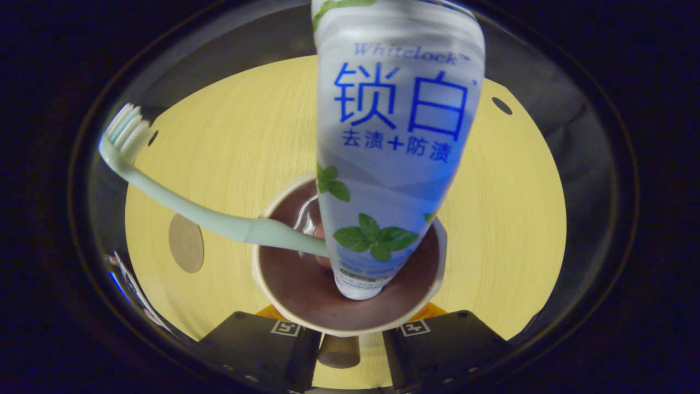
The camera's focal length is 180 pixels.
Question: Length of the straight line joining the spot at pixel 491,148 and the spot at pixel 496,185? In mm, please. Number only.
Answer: 68

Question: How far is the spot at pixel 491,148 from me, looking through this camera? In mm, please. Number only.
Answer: 185

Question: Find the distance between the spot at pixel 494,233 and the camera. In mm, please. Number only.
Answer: 170

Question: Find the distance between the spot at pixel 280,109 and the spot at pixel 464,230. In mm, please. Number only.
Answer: 278

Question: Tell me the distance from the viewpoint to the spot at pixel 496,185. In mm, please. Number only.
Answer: 178

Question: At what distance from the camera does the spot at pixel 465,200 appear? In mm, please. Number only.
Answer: 174

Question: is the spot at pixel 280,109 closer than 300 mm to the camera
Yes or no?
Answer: Yes.

